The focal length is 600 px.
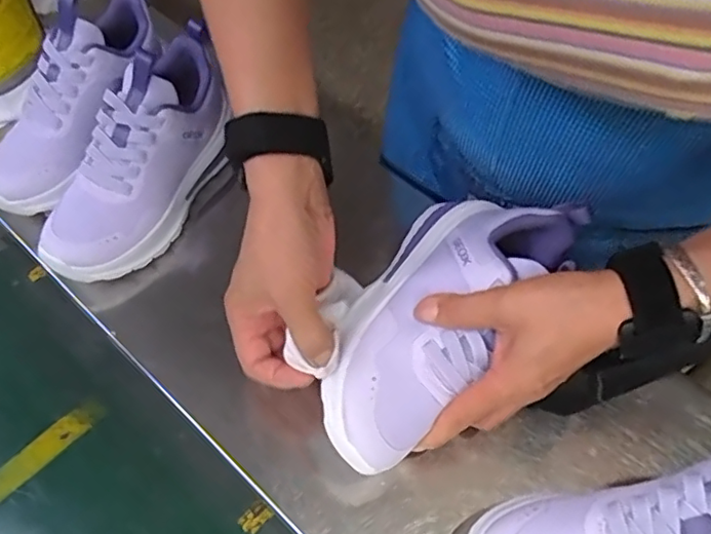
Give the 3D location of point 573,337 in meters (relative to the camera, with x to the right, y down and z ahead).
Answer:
(0.113, 0.039, 0.334)

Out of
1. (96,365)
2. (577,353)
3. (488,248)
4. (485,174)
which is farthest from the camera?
(485,174)

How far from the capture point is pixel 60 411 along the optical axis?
41.9cm

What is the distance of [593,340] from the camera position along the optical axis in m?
0.337

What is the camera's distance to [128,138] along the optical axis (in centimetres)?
43.1

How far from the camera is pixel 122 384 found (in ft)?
1.425

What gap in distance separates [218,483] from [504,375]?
20.7cm

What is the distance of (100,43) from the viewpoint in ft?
1.515

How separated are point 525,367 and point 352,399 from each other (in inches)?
3.81

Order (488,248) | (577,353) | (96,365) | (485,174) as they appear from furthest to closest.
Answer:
(485,174) > (96,365) > (488,248) > (577,353)

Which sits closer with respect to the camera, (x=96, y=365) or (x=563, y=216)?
(x=563, y=216)

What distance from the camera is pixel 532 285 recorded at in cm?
34.1

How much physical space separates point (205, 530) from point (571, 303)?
0.883ft

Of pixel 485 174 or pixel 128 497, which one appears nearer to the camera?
pixel 128 497

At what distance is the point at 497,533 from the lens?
0.333 meters

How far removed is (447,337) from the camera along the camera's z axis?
1.182ft

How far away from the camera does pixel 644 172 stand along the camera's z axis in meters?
0.431

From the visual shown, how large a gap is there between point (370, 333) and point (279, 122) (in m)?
0.135

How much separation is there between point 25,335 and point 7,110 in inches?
9.12

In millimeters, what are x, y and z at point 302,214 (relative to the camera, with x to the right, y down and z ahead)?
(-32, -29, 347)

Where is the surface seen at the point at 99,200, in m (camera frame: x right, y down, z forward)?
(-0.191, -0.049, 0.432)

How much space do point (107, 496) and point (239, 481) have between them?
0.094 meters
